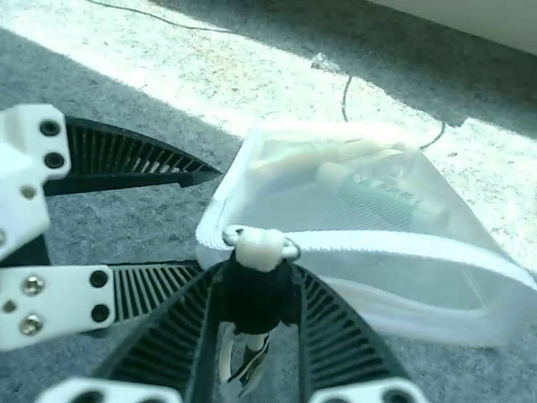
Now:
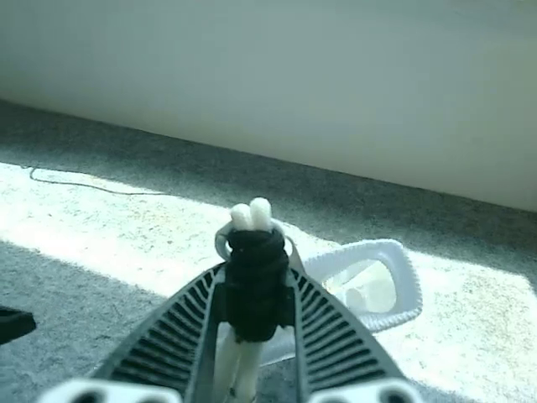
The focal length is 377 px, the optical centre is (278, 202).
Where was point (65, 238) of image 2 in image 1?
[122, 72]
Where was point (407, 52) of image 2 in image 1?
out of view
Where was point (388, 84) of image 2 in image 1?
out of view
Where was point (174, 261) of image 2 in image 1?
[239, 112]
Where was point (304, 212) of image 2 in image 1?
[394, 72]
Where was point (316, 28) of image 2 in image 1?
out of view
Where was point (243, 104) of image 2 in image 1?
out of view
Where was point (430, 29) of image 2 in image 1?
out of view
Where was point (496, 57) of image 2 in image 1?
out of view
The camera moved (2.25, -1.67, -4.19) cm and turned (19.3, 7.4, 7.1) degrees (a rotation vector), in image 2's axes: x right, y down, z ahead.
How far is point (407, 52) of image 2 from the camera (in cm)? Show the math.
In image 1: out of view, so can't triangulate
Depth ≈ 41.3 cm
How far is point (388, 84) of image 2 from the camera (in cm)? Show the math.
In image 1: out of view, so can't triangulate
Depth ≈ 44.0 cm
